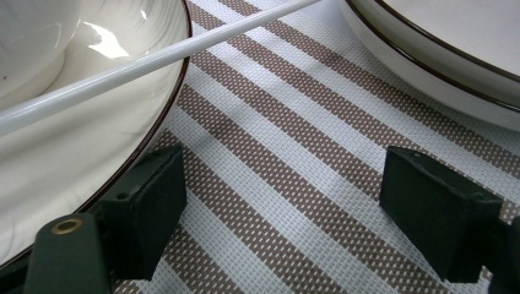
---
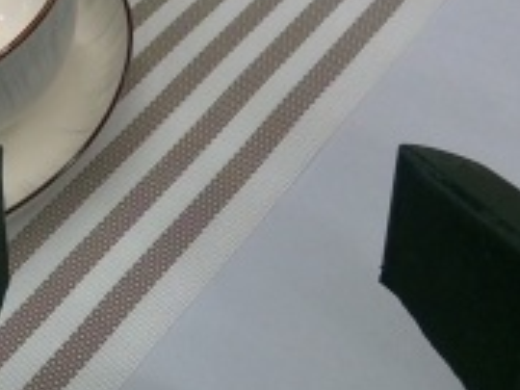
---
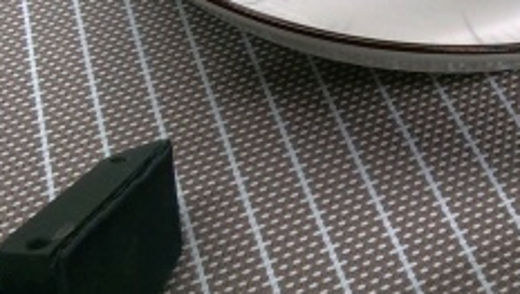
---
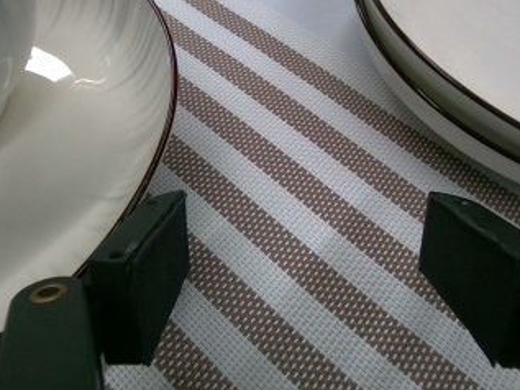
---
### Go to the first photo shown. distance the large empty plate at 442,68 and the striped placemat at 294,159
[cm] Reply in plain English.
It's about 6.1 cm.

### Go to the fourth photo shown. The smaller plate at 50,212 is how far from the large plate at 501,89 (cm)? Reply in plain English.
About 17.4 cm.

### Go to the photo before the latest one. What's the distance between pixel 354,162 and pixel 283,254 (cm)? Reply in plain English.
I'd say 2.5 cm.

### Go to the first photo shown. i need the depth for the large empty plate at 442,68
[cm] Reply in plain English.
It's 9.1 cm away.

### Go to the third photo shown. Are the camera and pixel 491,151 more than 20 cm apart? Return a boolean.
False

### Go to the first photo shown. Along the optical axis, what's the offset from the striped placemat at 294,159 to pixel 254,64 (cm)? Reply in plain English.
2.6 cm more distance.

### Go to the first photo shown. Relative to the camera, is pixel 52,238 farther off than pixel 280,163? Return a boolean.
False

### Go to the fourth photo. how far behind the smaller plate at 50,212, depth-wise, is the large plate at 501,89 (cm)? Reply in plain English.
About 2.9 cm further away.

